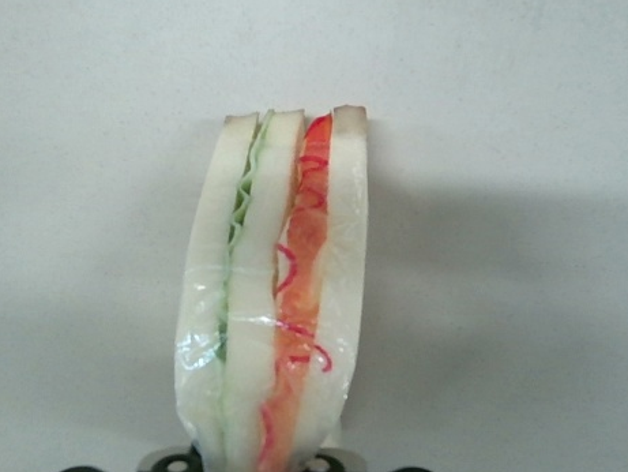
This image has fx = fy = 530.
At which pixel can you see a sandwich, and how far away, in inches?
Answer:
271,330, 4.7 inches
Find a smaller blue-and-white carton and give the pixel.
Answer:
not found
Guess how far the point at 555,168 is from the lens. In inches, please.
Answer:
7.5
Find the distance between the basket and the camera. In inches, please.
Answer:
not visible
